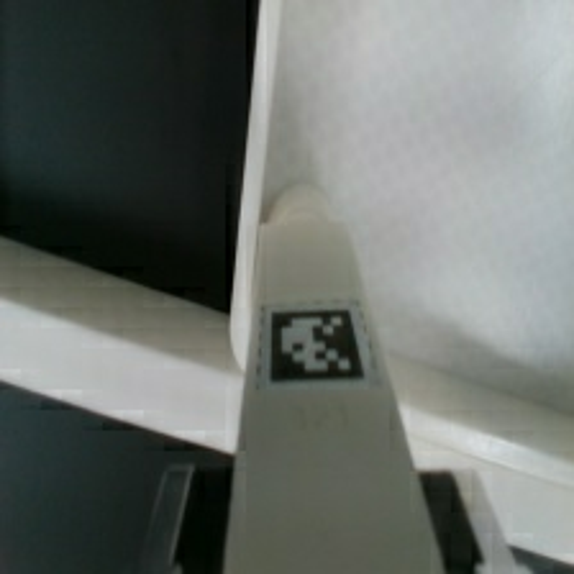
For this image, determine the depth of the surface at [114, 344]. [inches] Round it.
Approximately 6 in

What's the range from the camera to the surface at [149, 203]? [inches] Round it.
Approximately 7 in

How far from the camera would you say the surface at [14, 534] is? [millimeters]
Approximately 209 mm

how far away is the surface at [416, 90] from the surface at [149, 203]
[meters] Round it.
Approximately 0.11 m

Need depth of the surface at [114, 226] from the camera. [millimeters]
Approximately 176 mm

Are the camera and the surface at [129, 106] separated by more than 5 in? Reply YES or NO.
YES

